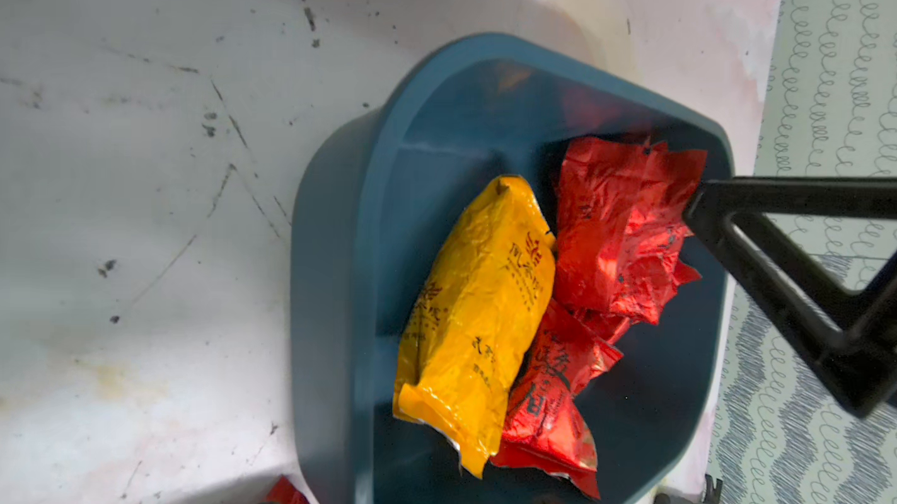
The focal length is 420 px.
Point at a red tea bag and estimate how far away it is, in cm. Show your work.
Position in the image: (546, 434)
Opposite edges: (546, 471), (590, 330)
Apparent size = sqrt((590 - 546)^2 + (471 - 330)^2) = 148 px
Actual size ≈ 6.8 cm
Depth = focal length * actual size / apparent size = 420 * 6.8 / 148 = 19.3 cm
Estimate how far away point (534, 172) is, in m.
0.219
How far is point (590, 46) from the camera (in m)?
0.242
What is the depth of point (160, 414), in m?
0.129
